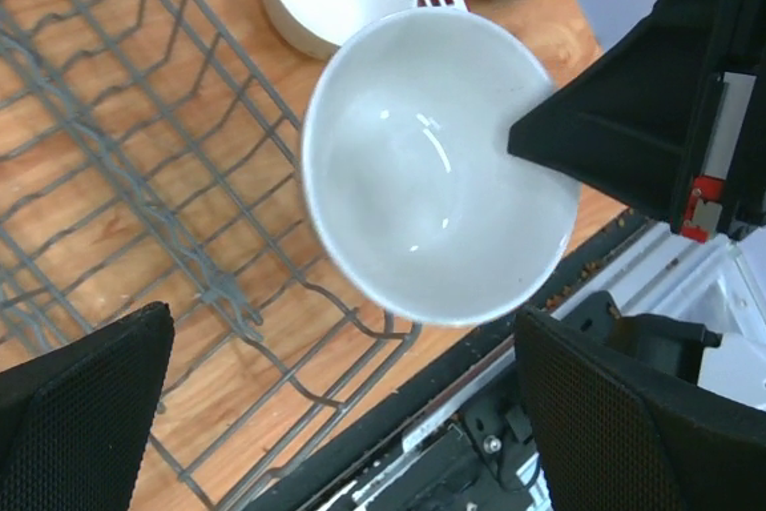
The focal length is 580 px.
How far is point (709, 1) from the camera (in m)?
0.160
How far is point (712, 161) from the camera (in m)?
0.158
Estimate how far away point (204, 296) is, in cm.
38.4
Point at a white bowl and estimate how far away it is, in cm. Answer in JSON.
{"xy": [443, 217], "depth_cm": 25.5}
